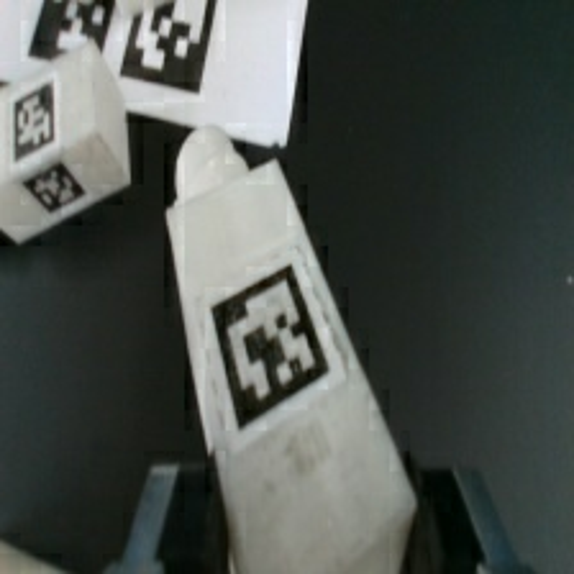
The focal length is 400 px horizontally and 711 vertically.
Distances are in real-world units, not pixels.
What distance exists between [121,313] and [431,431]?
5.66 inches

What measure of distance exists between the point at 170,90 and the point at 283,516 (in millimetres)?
172

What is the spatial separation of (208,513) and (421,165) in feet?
0.48

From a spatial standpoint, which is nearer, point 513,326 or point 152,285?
point 513,326

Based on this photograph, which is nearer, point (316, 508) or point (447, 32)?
point (316, 508)

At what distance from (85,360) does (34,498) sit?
0.04m

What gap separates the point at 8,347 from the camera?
0.655 feet

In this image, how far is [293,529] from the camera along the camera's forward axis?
0.08 metres

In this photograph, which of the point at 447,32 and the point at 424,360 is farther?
the point at 447,32

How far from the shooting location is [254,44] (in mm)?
213

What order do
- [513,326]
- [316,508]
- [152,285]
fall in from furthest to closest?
1. [152,285]
2. [513,326]
3. [316,508]

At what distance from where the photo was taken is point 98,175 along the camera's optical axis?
7.78 inches

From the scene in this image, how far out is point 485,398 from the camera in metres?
0.17

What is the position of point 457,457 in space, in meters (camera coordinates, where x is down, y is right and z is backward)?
(0.039, 0.067, -0.163)

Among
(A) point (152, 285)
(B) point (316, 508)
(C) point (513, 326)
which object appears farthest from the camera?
(A) point (152, 285)

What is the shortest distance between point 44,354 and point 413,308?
0.17 metres

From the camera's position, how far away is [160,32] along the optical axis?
8.81 inches

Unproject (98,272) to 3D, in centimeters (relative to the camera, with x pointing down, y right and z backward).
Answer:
(-0.3, -9.5, -20.1)

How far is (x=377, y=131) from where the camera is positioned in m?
0.19

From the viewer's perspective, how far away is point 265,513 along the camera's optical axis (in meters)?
0.08

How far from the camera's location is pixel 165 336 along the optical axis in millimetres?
189

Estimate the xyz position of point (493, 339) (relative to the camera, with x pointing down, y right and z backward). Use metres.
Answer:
(0.013, 0.084, -0.169)

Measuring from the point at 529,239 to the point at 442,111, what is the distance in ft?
0.16
